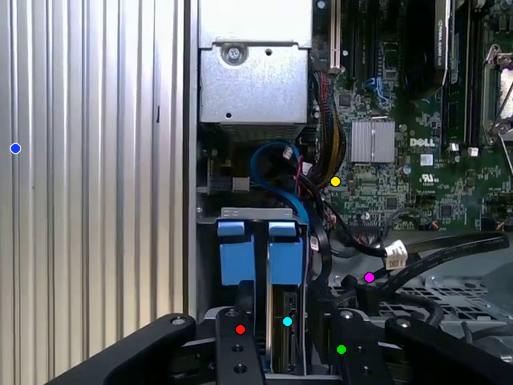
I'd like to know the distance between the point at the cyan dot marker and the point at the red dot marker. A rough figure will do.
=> 4in
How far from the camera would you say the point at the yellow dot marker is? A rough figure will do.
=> 13in
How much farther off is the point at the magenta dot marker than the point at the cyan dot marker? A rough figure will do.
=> 5in
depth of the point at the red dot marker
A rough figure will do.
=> 4in
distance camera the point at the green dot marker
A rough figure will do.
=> 4in
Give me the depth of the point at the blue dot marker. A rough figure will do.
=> 14in
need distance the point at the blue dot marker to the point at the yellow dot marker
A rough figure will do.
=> 14in
